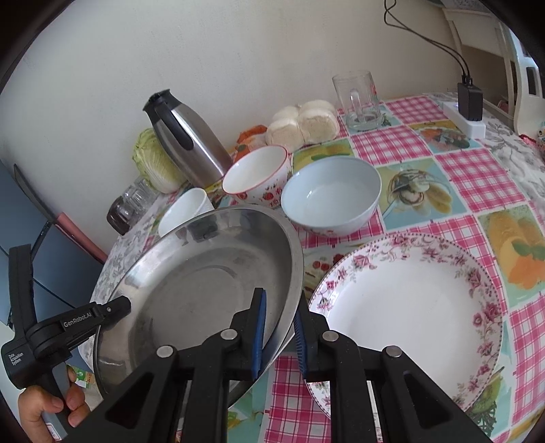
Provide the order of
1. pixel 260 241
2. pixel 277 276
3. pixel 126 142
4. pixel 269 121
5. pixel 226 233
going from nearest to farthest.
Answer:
1. pixel 277 276
2. pixel 260 241
3. pixel 226 233
4. pixel 269 121
5. pixel 126 142

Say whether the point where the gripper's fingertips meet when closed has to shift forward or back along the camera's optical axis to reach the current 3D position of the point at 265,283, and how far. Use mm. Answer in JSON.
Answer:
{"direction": "forward", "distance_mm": 35}

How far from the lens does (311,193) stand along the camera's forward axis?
26.1cm

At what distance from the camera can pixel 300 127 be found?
36.0 cm

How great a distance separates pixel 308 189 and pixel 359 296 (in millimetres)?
147

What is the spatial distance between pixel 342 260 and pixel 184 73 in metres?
0.65

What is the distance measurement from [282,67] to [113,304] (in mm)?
618

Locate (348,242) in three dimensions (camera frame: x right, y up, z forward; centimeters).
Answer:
(8.3, -0.3, 23.3)

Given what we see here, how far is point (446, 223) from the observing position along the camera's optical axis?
18.0 cm

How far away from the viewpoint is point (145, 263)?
8.69 inches

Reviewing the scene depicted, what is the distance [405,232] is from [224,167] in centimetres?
43.7

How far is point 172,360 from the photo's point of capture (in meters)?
0.06

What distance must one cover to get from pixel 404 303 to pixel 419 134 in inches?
12.14

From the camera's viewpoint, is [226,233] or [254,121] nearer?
[226,233]

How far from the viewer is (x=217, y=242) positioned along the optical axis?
217mm

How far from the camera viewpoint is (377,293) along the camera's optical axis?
177 millimetres

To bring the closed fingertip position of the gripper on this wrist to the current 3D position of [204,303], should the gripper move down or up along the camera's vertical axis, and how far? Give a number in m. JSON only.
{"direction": "down", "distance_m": 0.021}

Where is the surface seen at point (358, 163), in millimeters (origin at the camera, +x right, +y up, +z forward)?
(98, 92, 226)

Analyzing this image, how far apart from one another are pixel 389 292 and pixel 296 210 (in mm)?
137

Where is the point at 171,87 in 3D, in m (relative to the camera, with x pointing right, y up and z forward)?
(-0.320, 0.466, 0.452)

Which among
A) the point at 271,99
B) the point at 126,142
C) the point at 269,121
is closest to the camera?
the point at 271,99

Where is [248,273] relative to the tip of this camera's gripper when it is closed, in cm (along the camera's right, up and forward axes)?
(-2.6, 0.7, 4.9)

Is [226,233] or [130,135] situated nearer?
[226,233]

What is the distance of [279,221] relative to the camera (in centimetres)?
16.0

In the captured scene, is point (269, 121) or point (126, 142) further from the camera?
point (126, 142)

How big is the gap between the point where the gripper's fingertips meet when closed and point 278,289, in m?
0.02

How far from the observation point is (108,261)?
59.9 cm
